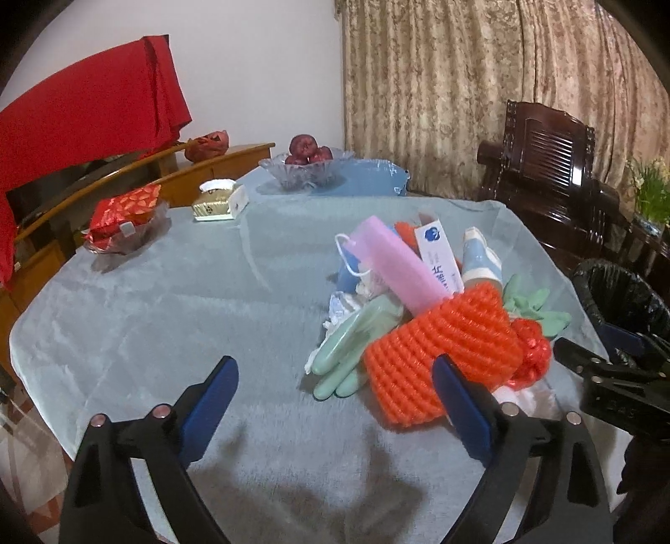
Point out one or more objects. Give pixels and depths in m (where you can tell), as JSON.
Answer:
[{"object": "pink flat case", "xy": [402, 268], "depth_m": 0.205}, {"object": "orange foam net", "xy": [416, 350]}, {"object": "tissue box", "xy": [218, 203], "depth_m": 0.506}, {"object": "glass bowl", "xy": [300, 172]}]

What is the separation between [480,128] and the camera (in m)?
1.50

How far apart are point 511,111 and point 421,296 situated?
1.90 metres

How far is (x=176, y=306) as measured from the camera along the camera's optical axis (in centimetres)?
29.6

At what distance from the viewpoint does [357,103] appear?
6.602 ft

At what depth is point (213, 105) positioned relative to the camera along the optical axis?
123.9 cm

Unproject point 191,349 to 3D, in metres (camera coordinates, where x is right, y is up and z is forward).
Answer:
(-0.154, -0.069, 0.241)

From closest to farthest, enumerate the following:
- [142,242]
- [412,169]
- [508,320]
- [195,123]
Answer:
[508,320], [142,242], [195,123], [412,169]

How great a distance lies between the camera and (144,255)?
0.43m

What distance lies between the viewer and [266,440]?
0.17 m

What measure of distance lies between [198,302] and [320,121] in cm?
227.0

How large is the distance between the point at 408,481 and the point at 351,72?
277.8cm

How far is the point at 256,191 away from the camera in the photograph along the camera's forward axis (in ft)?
2.28

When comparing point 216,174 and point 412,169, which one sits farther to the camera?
point 412,169

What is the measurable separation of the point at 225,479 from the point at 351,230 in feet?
1.31

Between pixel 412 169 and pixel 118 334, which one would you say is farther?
pixel 412 169

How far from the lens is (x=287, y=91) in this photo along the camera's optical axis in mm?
1601

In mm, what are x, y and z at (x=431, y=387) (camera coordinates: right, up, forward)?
(62, -66, 147)
